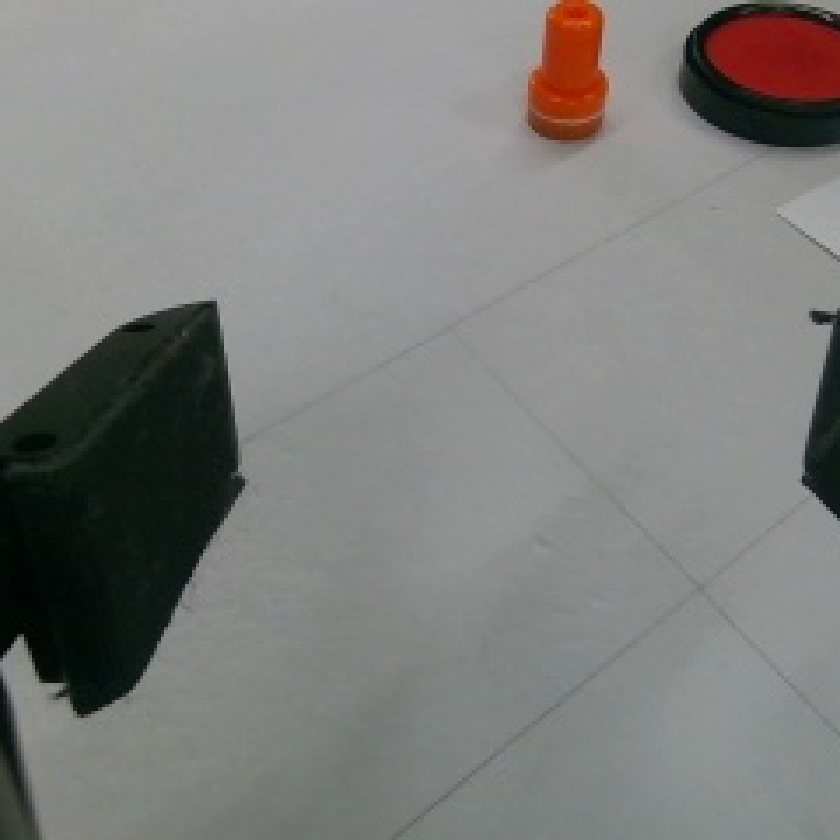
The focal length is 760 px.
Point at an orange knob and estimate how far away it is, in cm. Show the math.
Location: (568, 82)
Edges: (533, 70), (600, 70)
Span in the image = 600 - 533 = 67 px
Physical span: about 2.1 cm
Depth = focal length * physical span / span in the image = 760 * 2.1 / 67 = 23.8 cm
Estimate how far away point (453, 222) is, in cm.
22.7
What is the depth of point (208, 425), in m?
0.10
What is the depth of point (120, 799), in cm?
13.7
